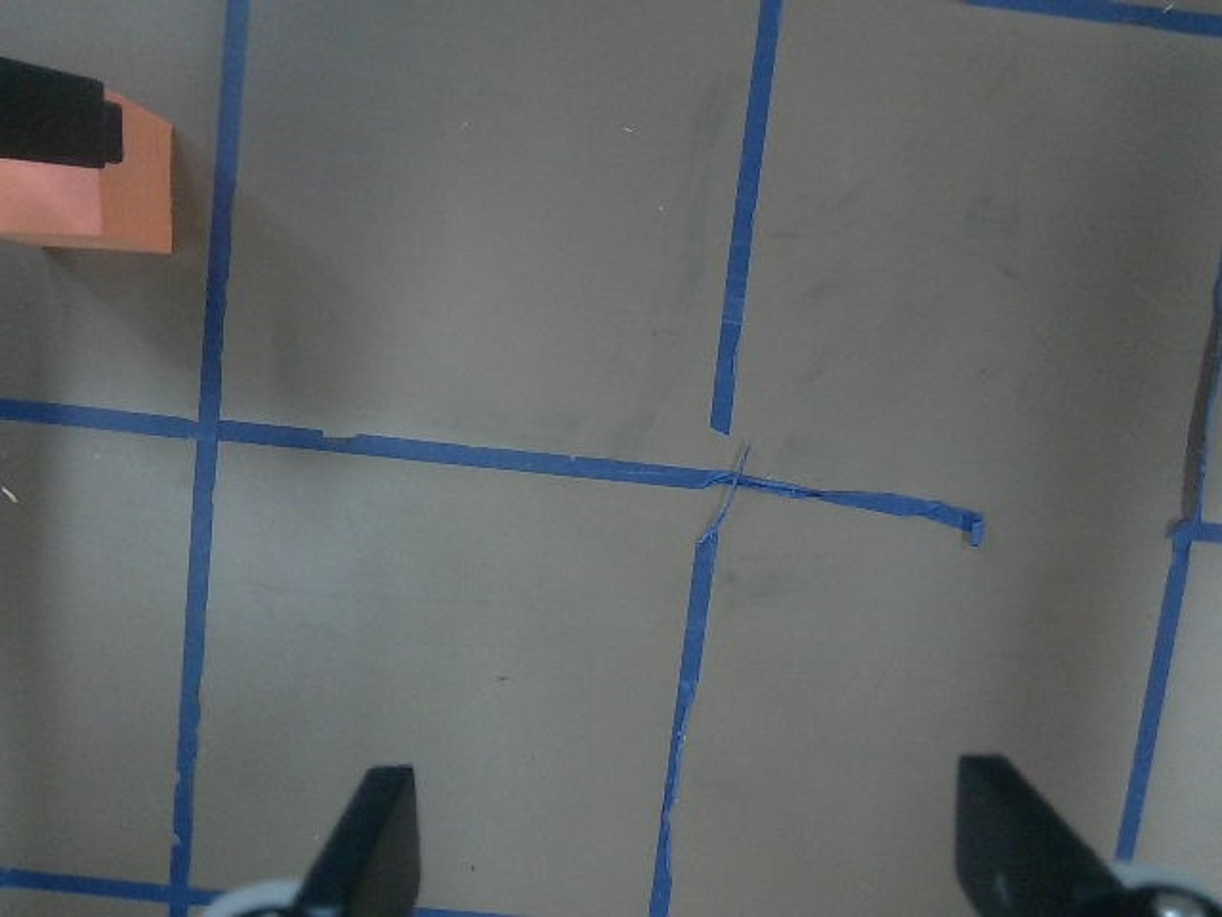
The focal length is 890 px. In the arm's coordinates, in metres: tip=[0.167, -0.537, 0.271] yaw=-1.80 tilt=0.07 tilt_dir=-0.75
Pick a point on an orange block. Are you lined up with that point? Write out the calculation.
Orange block: at (117, 209)
Going straight down, the gripper lands at: (626, 554)
Error right in the image ≈ -0.209 m
Error up in the image ≈ 0.158 m
Image right, in the arm's axes = (cos(yaw), sin(yaw)) = (cos(-1.80), sin(-1.80)) = (-0.227, -0.974)
Image up, in the arm's axes = (-sin(yaw), cos(yaw)) = (0.974, -0.227)
Move = error right × image right + error up × image up = -0.209 × (-0.227, -0.974) + 0.158 × (0.974, -0.227) = (0.201, 0.168) m
Goal = tip + move = (0.167, -0.537) + (0.201, 0.168) = (0.368, -0.369) m
Distance to move = √(0.201² + 0.168²) = 0.262 m
Lined up (within 0.02 m)? 0.262 ≥ 0.02, so no
